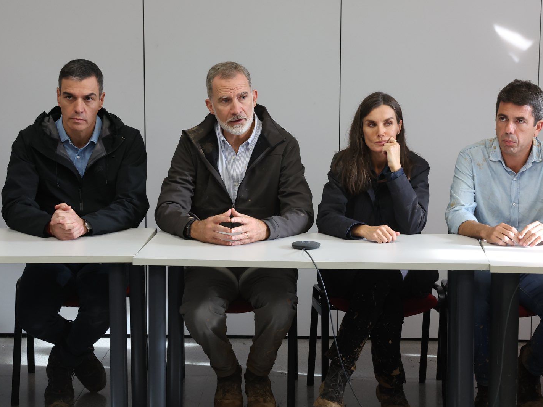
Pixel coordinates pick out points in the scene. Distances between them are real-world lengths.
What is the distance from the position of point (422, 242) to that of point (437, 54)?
1557mm

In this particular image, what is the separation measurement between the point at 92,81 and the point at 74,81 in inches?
3.1

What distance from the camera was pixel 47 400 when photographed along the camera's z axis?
2.95m

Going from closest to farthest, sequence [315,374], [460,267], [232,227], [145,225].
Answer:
1. [460,267]
2. [232,227]
3. [315,374]
4. [145,225]

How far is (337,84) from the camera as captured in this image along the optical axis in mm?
3833

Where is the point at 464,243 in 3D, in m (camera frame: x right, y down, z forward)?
(0.73, 0.15, 2.56)

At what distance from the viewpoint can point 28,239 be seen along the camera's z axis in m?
2.67

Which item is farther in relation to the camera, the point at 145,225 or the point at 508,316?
the point at 145,225

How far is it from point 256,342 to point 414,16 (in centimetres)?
206

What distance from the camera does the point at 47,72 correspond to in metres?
3.87

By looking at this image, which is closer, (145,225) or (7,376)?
(7,376)

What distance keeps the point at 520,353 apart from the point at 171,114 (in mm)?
2222

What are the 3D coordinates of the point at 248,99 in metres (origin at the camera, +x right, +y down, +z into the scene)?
(-0.09, -0.44, 2.91)

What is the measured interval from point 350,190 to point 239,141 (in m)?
0.53

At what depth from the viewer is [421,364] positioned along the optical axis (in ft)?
10.5

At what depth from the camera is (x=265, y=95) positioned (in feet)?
12.7

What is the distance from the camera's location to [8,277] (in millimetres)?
4020

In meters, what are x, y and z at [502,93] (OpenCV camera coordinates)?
(0.97, -0.46, 2.84)

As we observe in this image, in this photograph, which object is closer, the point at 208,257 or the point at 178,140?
the point at 208,257

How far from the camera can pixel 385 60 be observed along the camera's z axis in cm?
380

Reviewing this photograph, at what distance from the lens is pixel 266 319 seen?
2.68m

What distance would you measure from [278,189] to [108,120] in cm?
81

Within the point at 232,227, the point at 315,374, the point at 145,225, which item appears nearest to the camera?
the point at 232,227
